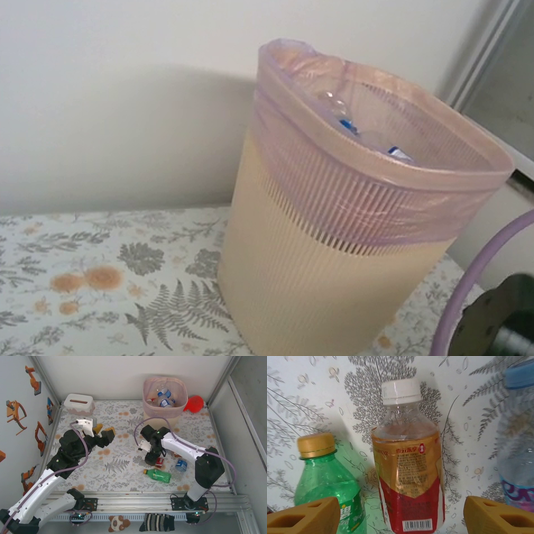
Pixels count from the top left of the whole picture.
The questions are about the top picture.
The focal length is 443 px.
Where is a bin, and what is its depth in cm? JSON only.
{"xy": [326, 282], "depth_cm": 43.5}
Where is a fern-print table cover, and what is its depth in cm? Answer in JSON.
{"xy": [46, 328], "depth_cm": 46.0}
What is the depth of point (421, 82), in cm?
87.4
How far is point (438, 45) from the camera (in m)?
0.83
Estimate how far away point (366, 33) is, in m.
0.73
